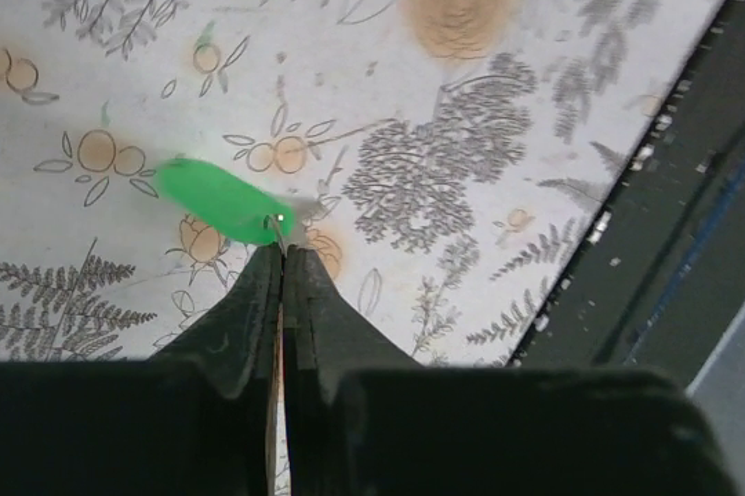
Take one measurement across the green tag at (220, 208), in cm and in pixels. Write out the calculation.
Real span ≈ 1.7 cm
Endpoints: (211, 225), (237, 178)
Span in the image = √((237 - 211)² + (225 - 178)²) = 54 px
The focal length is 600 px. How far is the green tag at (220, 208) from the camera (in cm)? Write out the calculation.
Distance = focal length × real span / span in the image = 600 × 1.7 / 54 = 18.9 cm
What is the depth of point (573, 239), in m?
0.253
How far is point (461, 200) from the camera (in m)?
0.227
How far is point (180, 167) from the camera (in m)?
0.187
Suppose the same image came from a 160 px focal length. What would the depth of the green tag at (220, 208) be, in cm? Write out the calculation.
Distance = focal length × real span / span in the image = 160 × 1.7 / 54 = 5.0 cm
